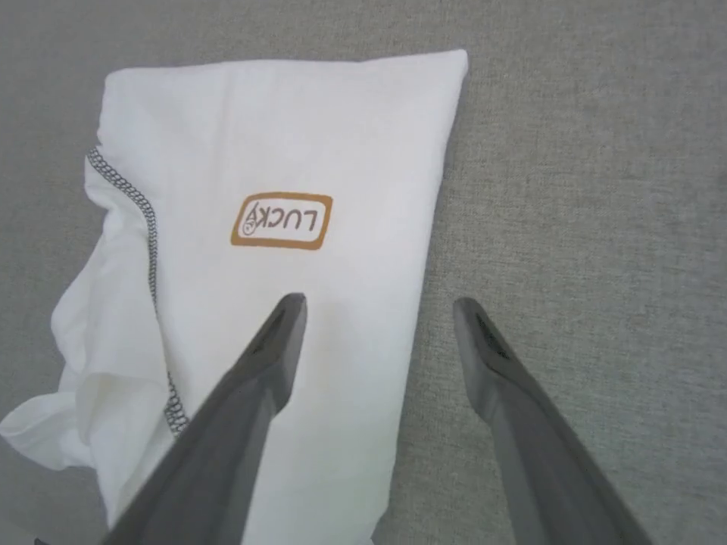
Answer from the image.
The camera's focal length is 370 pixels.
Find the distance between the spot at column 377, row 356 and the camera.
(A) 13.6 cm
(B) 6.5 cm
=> (A)
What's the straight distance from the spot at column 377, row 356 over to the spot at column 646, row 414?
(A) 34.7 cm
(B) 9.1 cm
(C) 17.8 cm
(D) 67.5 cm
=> (B)
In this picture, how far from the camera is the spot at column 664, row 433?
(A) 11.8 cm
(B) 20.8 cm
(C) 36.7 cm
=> (A)
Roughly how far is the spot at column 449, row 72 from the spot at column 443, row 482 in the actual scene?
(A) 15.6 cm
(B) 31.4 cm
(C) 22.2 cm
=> (A)
